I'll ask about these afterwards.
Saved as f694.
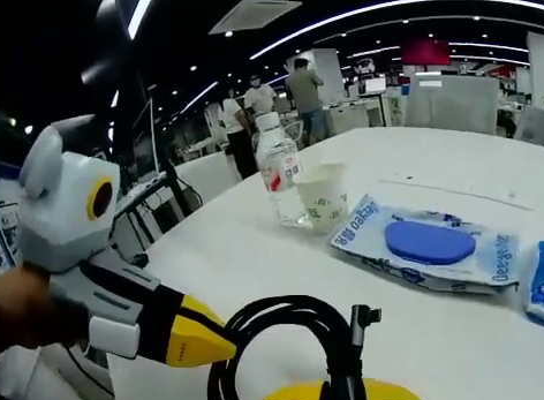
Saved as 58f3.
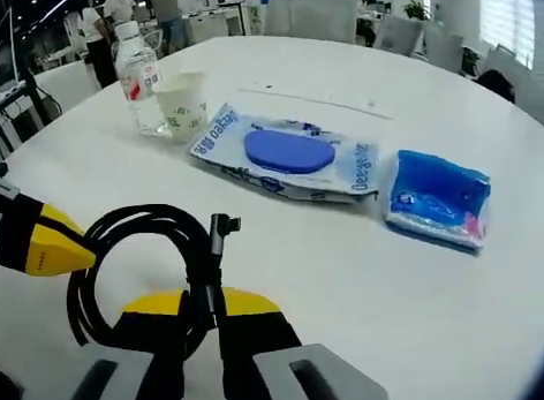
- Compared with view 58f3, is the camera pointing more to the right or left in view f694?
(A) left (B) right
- A
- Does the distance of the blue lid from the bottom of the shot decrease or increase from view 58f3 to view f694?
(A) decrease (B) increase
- A
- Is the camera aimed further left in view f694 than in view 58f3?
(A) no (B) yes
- B
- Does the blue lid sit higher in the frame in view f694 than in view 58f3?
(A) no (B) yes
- A
